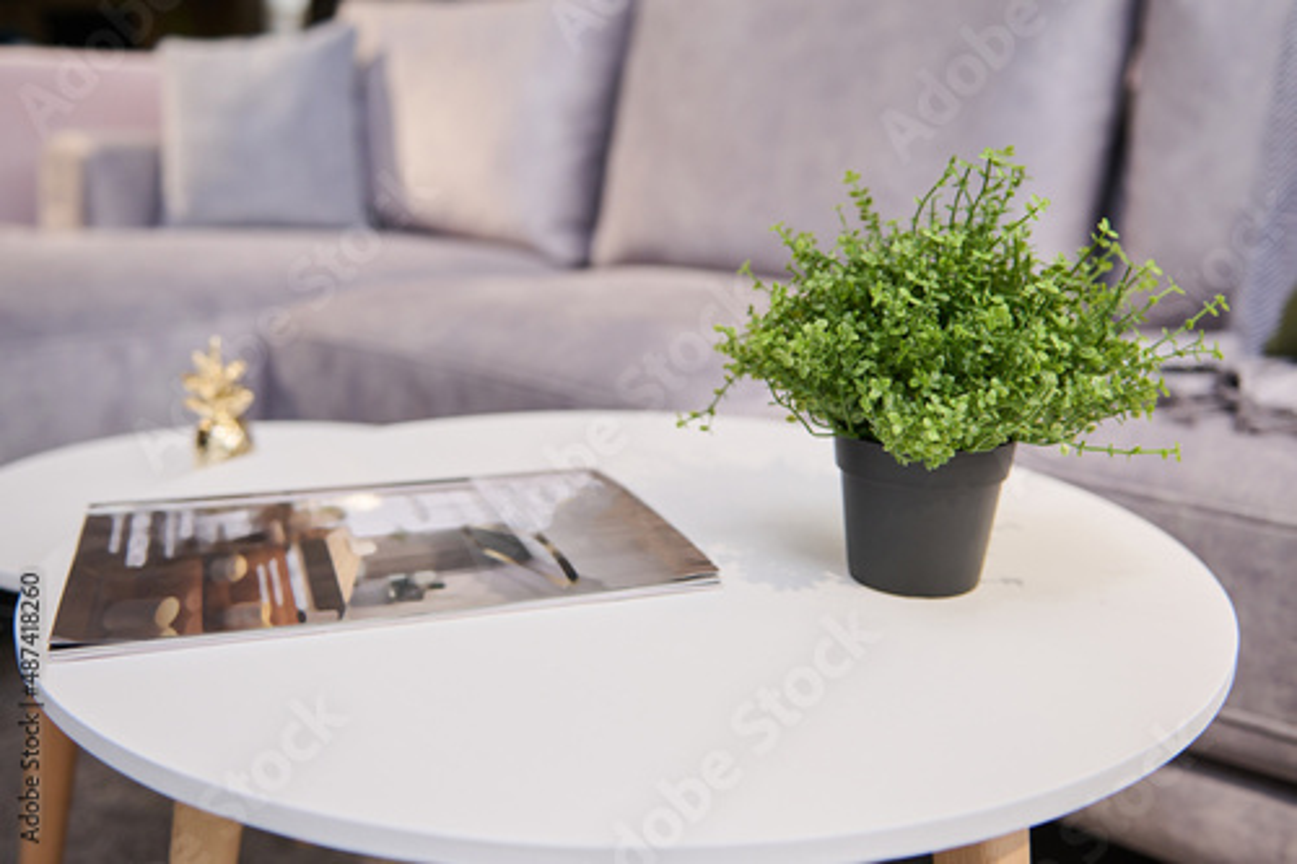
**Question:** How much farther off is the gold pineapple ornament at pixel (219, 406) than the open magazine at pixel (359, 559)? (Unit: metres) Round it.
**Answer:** Depth difference is 0.5 meters.

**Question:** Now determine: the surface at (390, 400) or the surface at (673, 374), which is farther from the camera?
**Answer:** The surface at (390, 400).

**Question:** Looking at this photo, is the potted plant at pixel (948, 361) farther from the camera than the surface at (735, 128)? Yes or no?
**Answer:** no

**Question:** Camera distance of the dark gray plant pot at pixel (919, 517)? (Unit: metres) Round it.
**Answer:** Roughly 1.1 meters.

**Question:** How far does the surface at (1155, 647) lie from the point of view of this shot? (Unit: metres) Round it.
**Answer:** Estimated at 1.1 meters.

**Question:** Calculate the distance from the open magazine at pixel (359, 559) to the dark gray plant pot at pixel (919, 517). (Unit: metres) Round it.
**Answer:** 0.4 meters

